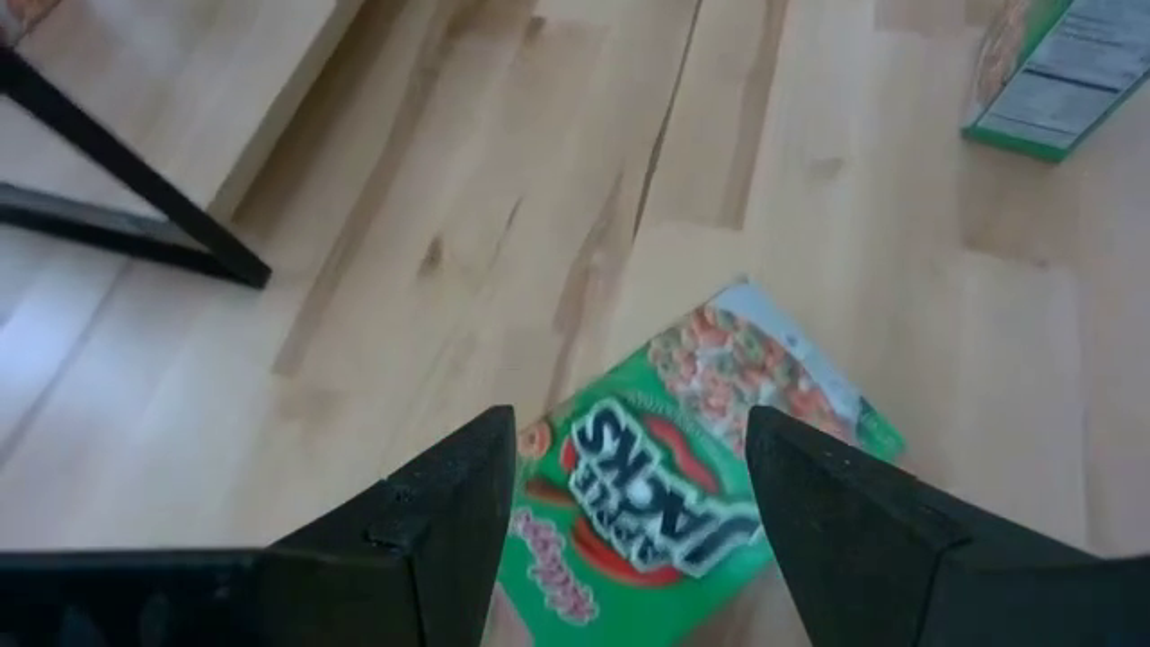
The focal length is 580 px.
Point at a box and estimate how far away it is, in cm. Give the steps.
Location: (707, 448)
Opposite edges: (511, 603), (827, 360)
Size in pixels = √((827 − 511)² + (603 − 360)²) = 399 px
Physical size ≈ 11.6 cm
Distance = focal length × physical size / size in pixels = 580 × 11.6 / 399 = 16.9 cm
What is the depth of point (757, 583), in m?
0.194
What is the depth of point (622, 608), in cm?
15.4
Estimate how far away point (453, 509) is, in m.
0.071
